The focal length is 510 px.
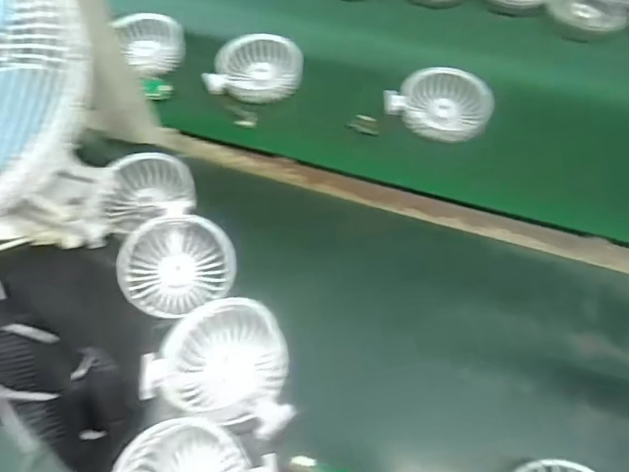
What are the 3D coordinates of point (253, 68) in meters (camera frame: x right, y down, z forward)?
(-0.071, -0.197, 0.586)

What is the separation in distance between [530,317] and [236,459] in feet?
0.862

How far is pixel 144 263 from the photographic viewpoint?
450 mm

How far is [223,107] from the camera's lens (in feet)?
1.842

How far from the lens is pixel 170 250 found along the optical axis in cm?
46.2

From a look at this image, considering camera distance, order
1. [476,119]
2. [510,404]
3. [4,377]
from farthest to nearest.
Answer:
[476,119], [510,404], [4,377]

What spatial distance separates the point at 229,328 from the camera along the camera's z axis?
0.429m

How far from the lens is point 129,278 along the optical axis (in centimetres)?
42.8

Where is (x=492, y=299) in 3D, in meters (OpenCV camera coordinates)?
(0.153, 0.053, 0.447)

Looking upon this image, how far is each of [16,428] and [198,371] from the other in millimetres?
126

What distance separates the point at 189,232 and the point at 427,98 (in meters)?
0.303

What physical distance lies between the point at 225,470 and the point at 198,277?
0.505 ft

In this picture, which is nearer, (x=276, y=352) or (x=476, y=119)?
(x=276, y=352)

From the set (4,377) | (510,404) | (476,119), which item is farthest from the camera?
(476,119)

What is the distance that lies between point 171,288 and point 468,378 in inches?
10.64

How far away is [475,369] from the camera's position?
456mm

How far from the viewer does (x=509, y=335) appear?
443mm

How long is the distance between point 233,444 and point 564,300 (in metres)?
0.298

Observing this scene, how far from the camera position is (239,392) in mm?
408

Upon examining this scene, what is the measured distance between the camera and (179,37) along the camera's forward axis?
60.0 cm

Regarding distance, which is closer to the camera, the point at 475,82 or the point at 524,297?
the point at 524,297

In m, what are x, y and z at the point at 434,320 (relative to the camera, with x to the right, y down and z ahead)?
(0.111, 0.076, 0.481)

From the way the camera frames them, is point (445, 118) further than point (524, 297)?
Yes
